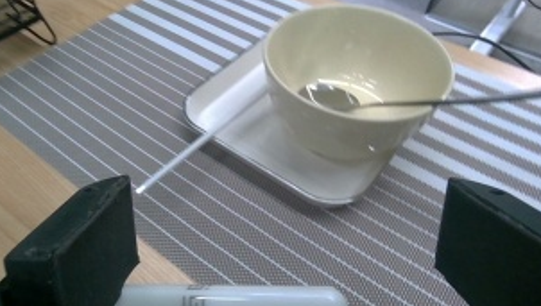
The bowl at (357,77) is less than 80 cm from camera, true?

Yes.

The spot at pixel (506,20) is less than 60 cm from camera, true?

No.

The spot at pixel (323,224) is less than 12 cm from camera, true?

No.

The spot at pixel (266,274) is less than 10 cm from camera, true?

No.

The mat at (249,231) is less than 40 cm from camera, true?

Yes.

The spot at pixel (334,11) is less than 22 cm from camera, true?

No.

